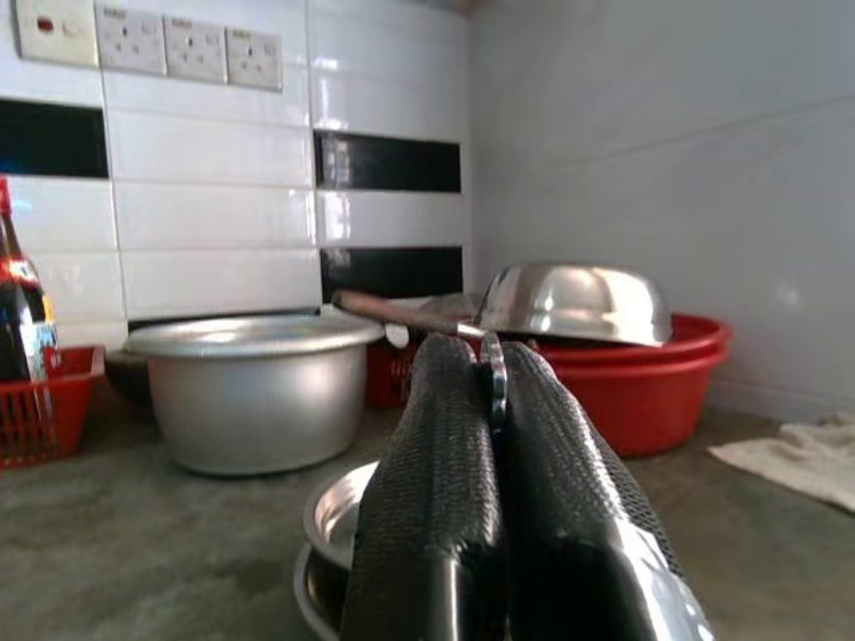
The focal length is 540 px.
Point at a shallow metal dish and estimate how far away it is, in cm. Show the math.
Position in the image: (541, 299)
Edge pixels: (486, 293), (669, 309)
Size in the image = √((669 - 486)² + (309 - 293)²) = 184 px
Actual size ≈ 18.3 cm
Distance from the camera = focal length × actual size / size in the image = 540 × 18.3 / 184 = 53.7 cm
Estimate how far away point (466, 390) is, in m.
0.074
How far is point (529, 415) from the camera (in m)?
0.071
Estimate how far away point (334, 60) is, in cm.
86.7
